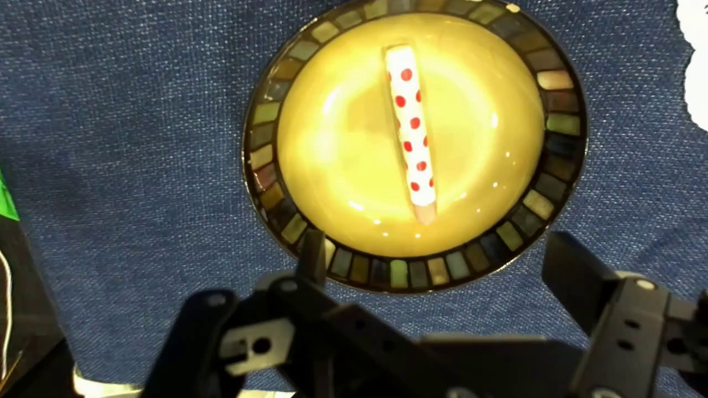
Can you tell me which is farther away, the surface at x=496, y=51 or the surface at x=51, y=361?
The surface at x=51, y=361.
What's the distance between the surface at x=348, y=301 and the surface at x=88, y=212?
Roughly 21.8cm.
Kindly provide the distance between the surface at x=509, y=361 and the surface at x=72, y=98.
Roughly 30.1cm.
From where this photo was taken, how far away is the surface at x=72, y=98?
Roughly 26.6cm.
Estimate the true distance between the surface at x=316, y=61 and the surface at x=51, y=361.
Roughly 61.6cm.
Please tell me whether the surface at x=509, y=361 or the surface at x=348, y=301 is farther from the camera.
The surface at x=348, y=301.
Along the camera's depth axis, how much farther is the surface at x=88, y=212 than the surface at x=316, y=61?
Roughly 8.7cm.
